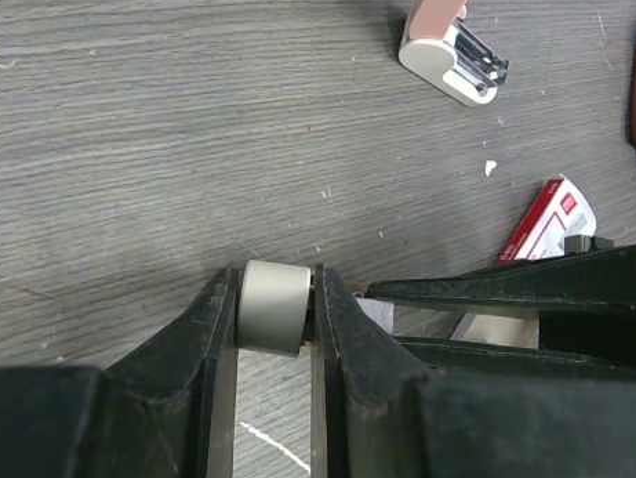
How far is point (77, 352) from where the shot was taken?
169 millimetres

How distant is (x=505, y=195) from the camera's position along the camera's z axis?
29.2 centimetres

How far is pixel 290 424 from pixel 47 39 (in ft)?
0.536

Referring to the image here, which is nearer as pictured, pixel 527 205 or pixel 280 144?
pixel 280 144

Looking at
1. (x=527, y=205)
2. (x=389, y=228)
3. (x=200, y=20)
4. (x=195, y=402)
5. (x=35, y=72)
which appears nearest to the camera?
(x=195, y=402)

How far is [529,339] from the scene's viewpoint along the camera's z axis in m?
0.281

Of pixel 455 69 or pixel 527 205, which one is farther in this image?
pixel 527 205

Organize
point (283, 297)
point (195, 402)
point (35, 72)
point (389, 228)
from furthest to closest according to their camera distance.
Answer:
point (389, 228) > point (35, 72) > point (283, 297) > point (195, 402)

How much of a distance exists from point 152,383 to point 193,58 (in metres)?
0.152

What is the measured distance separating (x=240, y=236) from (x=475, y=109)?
0.150 m

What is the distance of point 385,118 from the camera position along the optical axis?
247 millimetres

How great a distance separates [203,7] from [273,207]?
0.264 ft

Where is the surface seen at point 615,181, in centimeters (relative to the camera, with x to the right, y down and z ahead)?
(18.8, -3.7, 35.3)

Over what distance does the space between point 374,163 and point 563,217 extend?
4.81 inches

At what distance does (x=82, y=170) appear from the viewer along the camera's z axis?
0.171 meters

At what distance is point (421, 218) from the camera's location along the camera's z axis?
257 mm

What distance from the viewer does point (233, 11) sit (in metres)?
0.205

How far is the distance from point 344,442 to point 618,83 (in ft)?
1.200

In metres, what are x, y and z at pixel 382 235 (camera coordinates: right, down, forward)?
(0.028, -0.002, 0.242)

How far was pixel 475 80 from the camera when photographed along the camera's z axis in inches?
10.43

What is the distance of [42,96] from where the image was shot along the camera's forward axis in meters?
0.165

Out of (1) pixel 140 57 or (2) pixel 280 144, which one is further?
(2) pixel 280 144

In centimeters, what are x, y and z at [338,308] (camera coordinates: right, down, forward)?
(0.4, 1.4, 11.3)
